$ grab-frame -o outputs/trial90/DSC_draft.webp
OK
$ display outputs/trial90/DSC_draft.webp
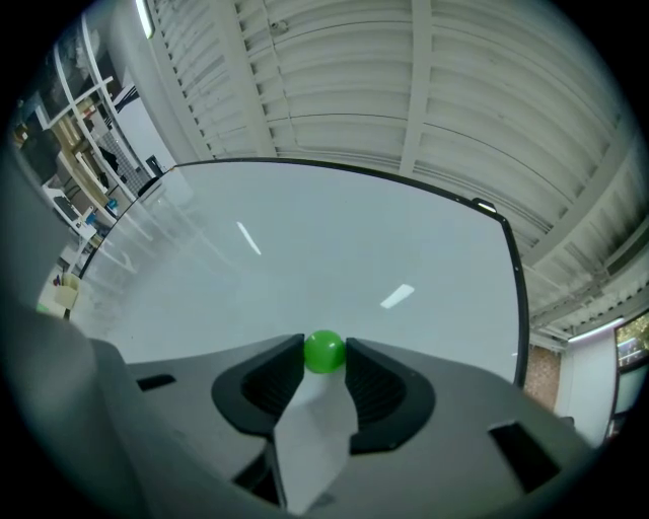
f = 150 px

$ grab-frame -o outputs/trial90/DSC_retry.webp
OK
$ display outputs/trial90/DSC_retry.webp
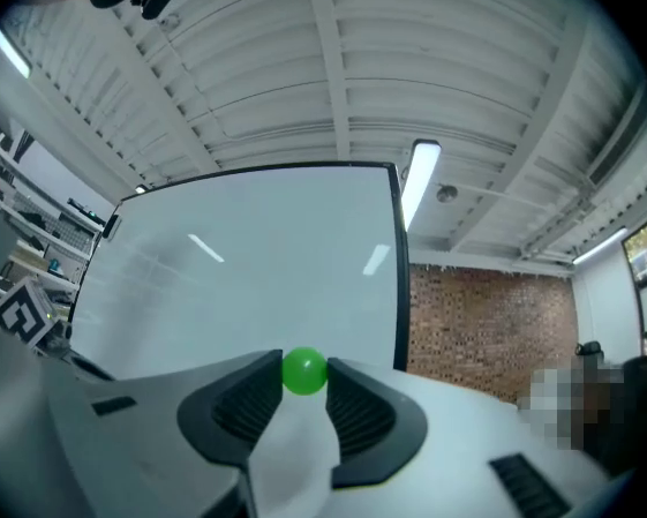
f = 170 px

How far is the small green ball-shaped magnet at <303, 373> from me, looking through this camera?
approx. 9.6 centimeters
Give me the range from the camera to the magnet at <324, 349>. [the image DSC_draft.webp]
approx. 10.0 centimeters
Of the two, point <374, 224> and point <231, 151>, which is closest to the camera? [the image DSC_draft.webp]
point <374, 224>
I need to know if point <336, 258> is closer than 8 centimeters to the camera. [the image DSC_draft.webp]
no
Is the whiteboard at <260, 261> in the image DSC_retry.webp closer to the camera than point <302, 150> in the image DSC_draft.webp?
yes
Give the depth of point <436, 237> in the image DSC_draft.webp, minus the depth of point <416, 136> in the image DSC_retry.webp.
-115.1 centimeters
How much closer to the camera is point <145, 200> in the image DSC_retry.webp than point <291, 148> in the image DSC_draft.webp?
107.7 centimeters
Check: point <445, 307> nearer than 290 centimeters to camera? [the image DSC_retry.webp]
yes
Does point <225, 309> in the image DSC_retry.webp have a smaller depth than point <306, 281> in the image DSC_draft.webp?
no
